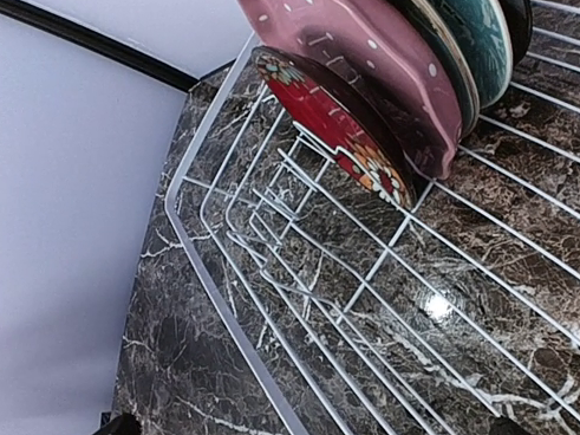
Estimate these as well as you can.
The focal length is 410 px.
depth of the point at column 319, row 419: 0.316 metres
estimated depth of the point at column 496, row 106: 0.273 metres
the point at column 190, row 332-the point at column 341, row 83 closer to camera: the point at column 341, row 83
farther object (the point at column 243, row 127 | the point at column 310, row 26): the point at column 243, row 127
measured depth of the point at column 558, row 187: 0.224 metres
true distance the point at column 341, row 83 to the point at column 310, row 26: 0.065 metres
